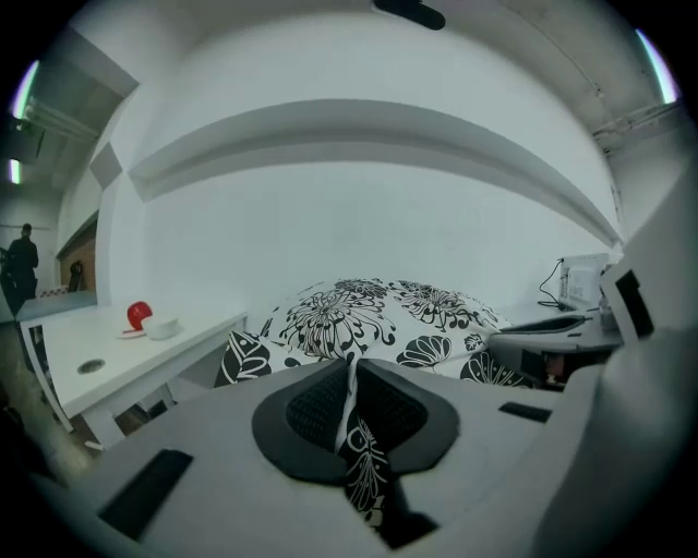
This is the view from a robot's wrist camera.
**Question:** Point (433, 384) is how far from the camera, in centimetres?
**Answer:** 7 centimeters

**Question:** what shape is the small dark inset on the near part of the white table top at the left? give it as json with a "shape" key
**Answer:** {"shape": "round"}

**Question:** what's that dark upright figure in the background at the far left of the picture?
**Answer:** a person standing

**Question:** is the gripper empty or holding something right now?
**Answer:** holding something

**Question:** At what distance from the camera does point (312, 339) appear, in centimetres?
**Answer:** 12 centimeters

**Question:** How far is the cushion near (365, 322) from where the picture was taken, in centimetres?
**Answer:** 13 centimeters

